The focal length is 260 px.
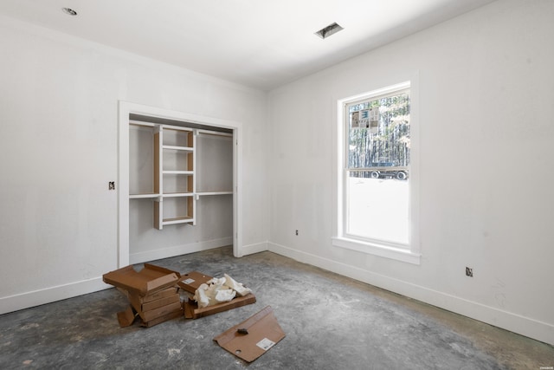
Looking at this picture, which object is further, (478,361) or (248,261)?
(248,261)

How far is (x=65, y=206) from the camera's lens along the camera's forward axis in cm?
293

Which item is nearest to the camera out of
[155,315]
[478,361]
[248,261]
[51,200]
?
[478,361]

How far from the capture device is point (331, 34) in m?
2.92

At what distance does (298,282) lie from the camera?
3346mm

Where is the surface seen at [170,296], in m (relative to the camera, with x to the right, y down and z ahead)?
(-1.02, 1.06, 2.49)

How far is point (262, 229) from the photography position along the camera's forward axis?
15.8 feet

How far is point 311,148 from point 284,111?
3.07 ft

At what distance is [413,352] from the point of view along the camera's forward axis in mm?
2004

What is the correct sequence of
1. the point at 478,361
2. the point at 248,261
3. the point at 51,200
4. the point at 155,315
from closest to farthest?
1. the point at 478,361
2. the point at 155,315
3. the point at 51,200
4. the point at 248,261

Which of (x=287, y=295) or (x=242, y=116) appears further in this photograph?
(x=242, y=116)

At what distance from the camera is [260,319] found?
242 centimetres

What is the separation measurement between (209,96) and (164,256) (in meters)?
2.73

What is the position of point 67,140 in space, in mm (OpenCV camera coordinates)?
(-2359, -496, 2947)

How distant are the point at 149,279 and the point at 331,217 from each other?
7.94ft

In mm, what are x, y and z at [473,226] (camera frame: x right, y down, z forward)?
(1883, 397, 2508)

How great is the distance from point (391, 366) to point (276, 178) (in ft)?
10.7

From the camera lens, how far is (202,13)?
2.56 meters

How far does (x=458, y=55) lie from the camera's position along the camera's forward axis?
259 centimetres

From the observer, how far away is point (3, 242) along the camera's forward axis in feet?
8.59

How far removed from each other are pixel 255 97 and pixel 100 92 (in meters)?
2.37

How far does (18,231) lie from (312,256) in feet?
11.6

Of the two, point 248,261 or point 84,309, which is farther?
point 248,261
